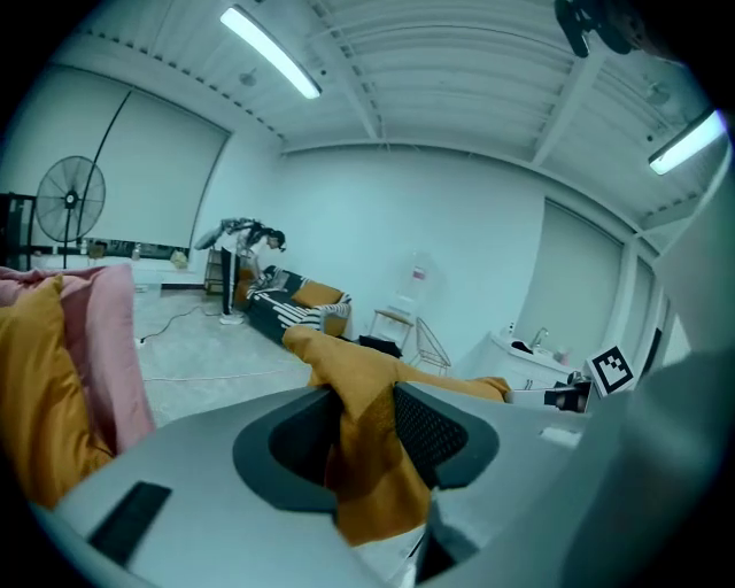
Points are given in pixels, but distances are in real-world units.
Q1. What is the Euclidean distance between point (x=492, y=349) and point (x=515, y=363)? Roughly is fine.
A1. I get 12 inches.

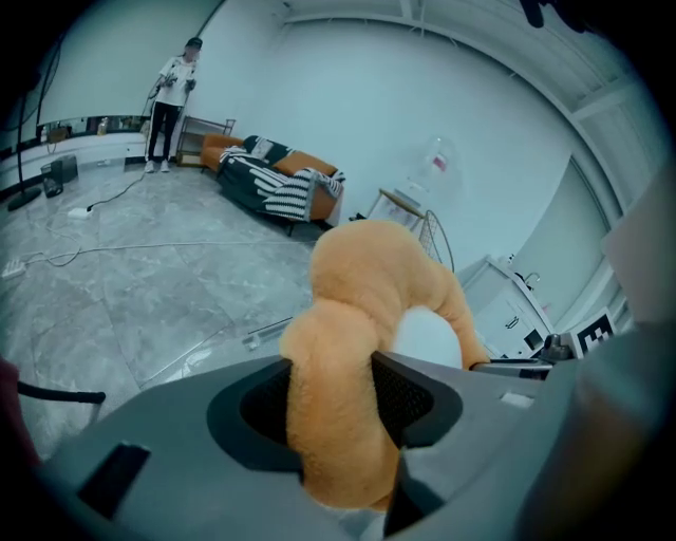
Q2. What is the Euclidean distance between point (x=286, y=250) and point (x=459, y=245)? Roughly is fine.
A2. I get 61 inches.

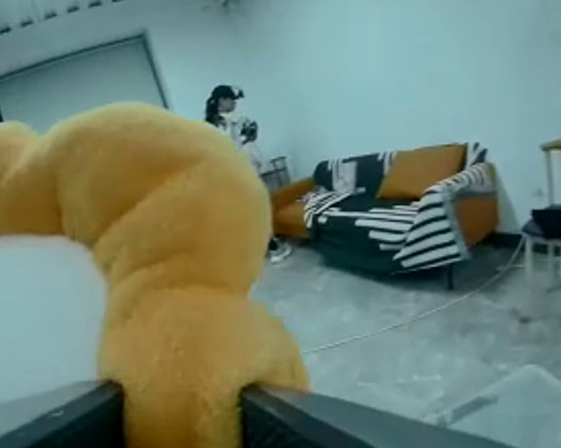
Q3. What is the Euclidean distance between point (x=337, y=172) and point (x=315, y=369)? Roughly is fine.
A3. I get 75 inches.

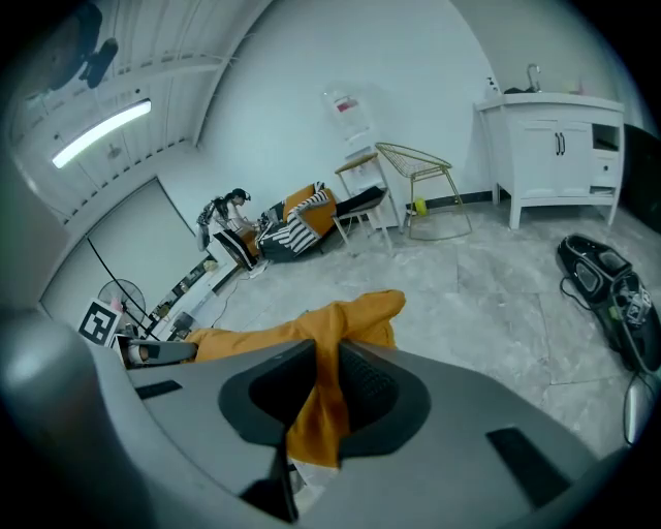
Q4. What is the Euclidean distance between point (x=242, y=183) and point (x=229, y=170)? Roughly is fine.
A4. I get 15 inches.

